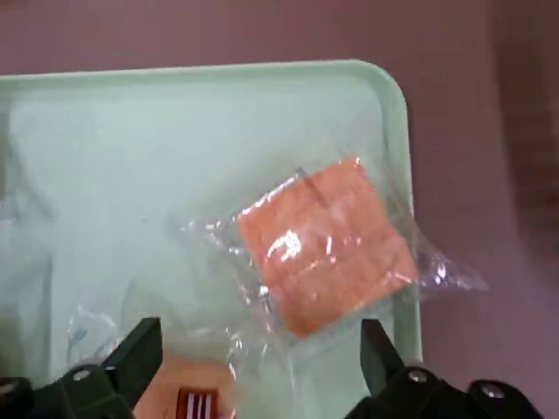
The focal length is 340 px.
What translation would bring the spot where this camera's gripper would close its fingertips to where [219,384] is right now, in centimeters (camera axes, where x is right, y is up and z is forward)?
(-2.2, -3.3, 1.0)

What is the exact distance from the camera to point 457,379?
0.20m

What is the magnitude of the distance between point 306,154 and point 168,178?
92 millimetres

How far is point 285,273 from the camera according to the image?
0.17 metres

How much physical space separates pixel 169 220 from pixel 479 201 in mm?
199

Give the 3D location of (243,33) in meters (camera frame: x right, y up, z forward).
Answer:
(-0.026, 0.124, 0.231)

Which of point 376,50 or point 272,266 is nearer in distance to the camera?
point 272,266

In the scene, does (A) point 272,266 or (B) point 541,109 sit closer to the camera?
(A) point 272,266

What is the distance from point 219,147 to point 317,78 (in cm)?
7.9

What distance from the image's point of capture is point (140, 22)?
0.23 metres

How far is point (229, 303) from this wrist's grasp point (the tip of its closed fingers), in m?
0.06

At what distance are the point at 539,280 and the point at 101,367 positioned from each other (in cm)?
23.8

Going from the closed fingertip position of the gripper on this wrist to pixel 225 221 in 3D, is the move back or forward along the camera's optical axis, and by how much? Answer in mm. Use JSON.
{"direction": "forward", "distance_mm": 62}

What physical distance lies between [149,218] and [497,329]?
228 millimetres

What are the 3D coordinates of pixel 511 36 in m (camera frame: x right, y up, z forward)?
(0.152, 0.118, 0.222)

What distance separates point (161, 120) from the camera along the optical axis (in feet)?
0.74

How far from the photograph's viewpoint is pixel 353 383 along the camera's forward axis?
0.672ft

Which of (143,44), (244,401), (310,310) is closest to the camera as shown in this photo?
(310,310)

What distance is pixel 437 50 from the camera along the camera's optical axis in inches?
8.81

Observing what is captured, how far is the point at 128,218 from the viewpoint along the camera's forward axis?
221mm

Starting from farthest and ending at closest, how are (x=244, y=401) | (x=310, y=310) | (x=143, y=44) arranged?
1. (x=143, y=44)
2. (x=244, y=401)
3. (x=310, y=310)

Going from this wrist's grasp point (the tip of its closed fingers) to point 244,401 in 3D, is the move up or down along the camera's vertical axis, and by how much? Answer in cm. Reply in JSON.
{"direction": "down", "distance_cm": 6.4}

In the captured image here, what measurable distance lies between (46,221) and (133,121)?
0.286 ft

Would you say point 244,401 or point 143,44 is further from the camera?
point 143,44

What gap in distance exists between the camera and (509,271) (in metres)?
0.21

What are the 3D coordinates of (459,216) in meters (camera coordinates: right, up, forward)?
(0.113, -0.001, 0.212)

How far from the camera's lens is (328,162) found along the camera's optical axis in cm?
21.9
